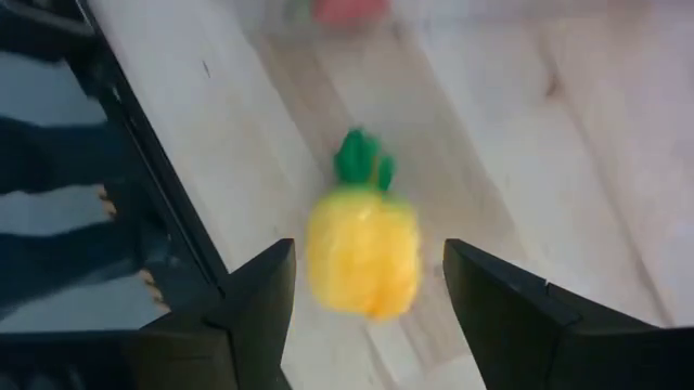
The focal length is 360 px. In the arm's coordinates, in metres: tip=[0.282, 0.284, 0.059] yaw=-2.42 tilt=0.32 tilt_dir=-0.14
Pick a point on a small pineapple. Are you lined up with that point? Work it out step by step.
Small pineapple: pixel (363, 251)
Where the gripper would land: (388, 233)
Error right in the image ~ -0.009 m
Error up in the image ~ -0.007 m
Image right, in the arm's axes = (cos(yaw), sin(yaw)) = (cos(-2.42), sin(-2.42)) = (-0.751, -0.661)
Image up, in the arm's axes = (-sin(yaw), cos(yaw)) = (0.661, -0.751)
Move = error right * image right + error up * image up = -0.009 * (-0.751, -0.661) + (-0.007) * (0.661, -0.751) = (0.002, 0.011) m
Target = tip + move = (0.282, 0.284) + (0.002, 0.011) = (0.284, 0.295) m
Length of the move = sqrt(0.002**2 + 0.011**2) = 0.011 m
Lined up (within 0.02 m)? 0.011 < 0.02, so yes
